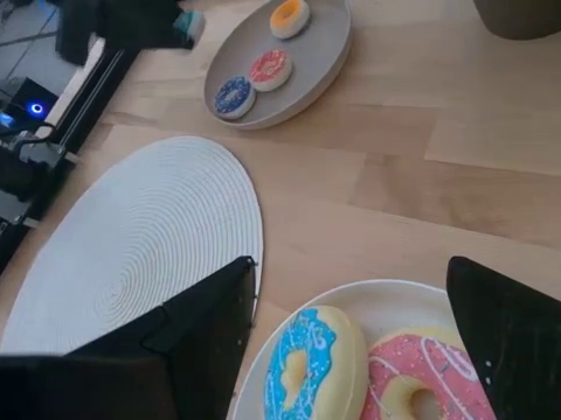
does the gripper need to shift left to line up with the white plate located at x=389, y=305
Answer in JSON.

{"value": false}

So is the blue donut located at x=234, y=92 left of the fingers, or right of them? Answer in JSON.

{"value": "left"}

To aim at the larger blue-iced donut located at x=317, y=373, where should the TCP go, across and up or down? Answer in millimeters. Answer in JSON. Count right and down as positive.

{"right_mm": -15, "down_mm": 93}

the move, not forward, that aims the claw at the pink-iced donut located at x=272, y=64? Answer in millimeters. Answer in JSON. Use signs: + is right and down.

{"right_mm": -67, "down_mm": -60}

